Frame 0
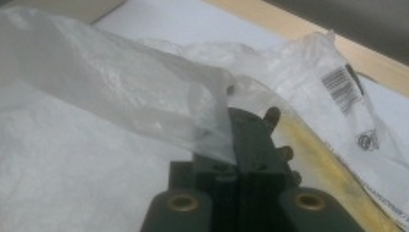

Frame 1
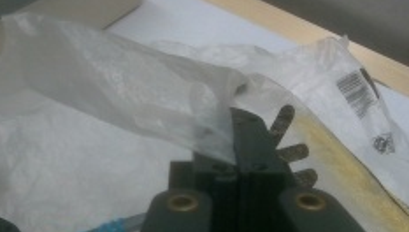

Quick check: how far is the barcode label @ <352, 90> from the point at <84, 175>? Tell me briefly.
Best guess: 0.7 feet.

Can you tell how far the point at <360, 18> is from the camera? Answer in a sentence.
I'd say 6.6 feet.

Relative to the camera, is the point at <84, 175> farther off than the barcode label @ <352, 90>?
No.

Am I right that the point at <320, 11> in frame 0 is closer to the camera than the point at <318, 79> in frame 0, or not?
No.

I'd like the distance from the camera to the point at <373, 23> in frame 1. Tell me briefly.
6.6 feet from the camera.

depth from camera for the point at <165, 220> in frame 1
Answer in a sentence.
It's about 0.2 feet away.

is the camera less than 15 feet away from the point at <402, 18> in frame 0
Yes.

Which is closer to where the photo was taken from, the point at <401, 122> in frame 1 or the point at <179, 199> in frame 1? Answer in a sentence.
That's the point at <179, 199> in frame 1.

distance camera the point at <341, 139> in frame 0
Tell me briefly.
1.0 feet from the camera.

